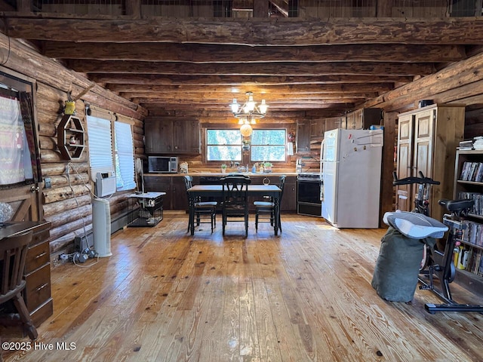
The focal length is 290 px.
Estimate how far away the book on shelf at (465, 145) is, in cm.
304.2
